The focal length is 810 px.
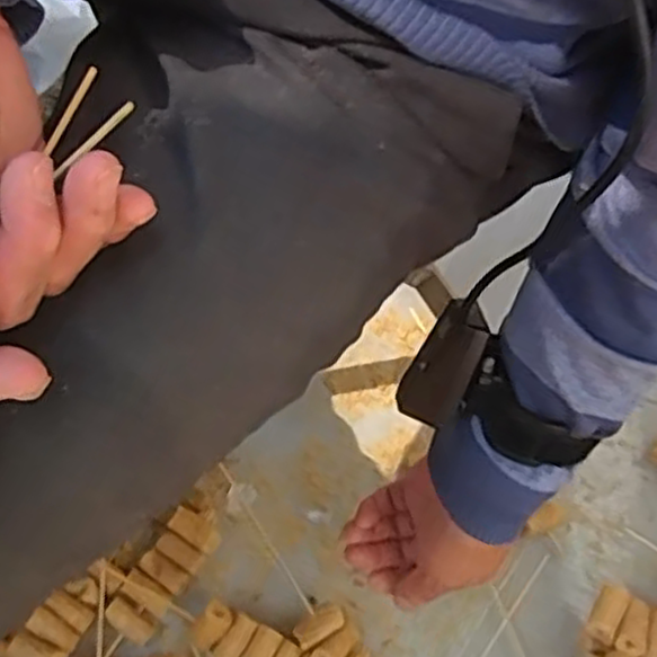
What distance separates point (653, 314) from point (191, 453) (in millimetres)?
220

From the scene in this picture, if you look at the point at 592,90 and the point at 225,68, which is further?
the point at 592,90

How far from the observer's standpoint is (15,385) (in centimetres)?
23.3

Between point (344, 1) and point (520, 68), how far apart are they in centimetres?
7.4

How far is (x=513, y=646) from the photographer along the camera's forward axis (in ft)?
2.013

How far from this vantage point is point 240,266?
0.286 metres

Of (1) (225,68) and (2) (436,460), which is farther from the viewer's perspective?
(2) (436,460)

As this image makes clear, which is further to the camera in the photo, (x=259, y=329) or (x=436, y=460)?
(x=436, y=460)

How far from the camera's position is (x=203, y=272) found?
0.279 m

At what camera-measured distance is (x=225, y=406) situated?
29.3cm

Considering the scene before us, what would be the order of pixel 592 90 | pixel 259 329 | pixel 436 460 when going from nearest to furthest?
1. pixel 259 329
2. pixel 592 90
3. pixel 436 460

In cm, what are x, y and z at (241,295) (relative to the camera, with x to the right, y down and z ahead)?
(-3.2, -1.1, 28.5)

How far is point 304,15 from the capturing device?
0.315m

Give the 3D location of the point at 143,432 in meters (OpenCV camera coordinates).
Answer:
(-0.065, 0.036, 0.272)

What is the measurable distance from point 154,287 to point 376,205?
98 millimetres

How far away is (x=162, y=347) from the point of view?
272 millimetres

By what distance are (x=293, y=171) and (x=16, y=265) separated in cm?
11.2

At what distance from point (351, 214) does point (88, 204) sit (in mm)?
109

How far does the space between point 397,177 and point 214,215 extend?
3.22 inches

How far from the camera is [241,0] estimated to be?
12.24 inches

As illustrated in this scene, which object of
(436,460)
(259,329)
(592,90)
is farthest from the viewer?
(436,460)

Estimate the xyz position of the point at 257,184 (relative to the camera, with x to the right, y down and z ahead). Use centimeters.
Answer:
(-2.8, -5.3, 29.6)

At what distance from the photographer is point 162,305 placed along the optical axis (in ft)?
0.895
